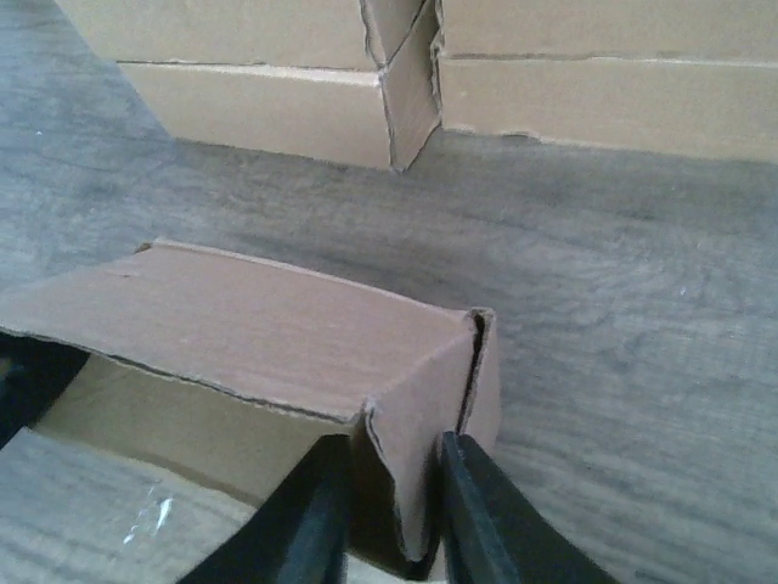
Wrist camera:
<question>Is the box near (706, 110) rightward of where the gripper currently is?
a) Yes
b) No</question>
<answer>a</answer>
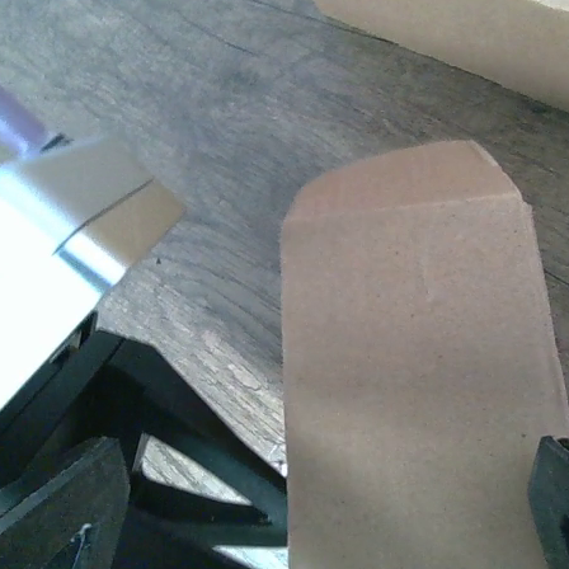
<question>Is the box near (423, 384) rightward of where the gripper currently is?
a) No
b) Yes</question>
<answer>b</answer>
